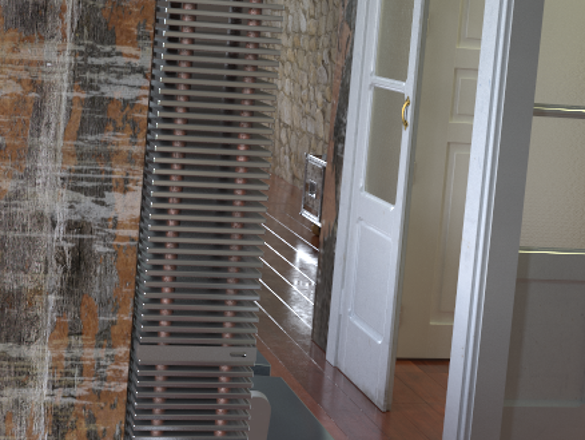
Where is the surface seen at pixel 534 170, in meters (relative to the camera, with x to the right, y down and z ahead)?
(0.75, -0.16, 3.80)

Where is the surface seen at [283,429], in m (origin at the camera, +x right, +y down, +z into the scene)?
(-0.02, 0.38, 2.20)

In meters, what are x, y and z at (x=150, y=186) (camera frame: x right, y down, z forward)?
(-0.13, -0.03, 1.11)

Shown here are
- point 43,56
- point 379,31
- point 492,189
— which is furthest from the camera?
point 379,31

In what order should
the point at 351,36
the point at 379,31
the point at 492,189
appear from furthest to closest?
the point at 351,36 > the point at 379,31 > the point at 492,189

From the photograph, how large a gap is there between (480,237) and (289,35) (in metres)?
6.46

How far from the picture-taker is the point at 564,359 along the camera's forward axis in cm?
395

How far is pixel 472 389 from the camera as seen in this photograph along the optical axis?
148 inches

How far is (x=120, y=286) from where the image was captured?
1.12 meters

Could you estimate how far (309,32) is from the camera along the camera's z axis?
9405 millimetres

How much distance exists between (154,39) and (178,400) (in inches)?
13.5

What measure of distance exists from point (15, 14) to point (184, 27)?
16 cm

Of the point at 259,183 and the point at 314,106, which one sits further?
the point at 314,106

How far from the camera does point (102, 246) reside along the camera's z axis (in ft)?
3.63

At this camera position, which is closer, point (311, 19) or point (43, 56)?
point (43, 56)

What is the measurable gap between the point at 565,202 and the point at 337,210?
51.6 inches

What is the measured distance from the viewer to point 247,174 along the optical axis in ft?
3.63

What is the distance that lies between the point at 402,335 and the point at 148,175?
4.02m

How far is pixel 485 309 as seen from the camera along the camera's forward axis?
3714 millimetres

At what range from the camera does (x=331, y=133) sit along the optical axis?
5.06 meters

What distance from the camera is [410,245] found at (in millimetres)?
4980

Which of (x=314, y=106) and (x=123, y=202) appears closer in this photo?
(x=123, y=202)

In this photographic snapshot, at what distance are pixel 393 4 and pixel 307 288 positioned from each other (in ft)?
6.94
